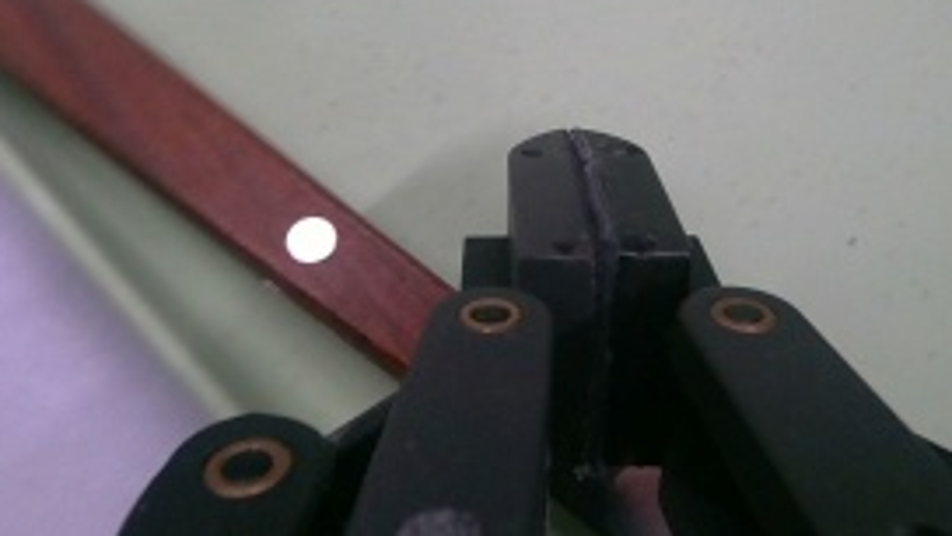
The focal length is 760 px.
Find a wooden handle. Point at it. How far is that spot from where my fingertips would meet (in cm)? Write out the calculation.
Where the fingertips would meet: pixel (560, 198), depth ≈ 11.2 cm
Wooden handle: pixel (22, 19), depth ≈ 10.4 cm
Ahead = object depth − fingertip depth = 10.4 − 11.2 = -0.8 cm
Right of the fingertips ≈ -7.5 cm
Down from the fingertips ≈ -2.5 cm
Straight-line distance = √(ahead² + right² + down²) = √((-0.8)² + (-7.5)² + (-2.5)²) = 7.9 cm
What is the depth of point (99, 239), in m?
0.107
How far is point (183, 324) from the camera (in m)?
0.104
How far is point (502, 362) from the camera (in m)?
0.068
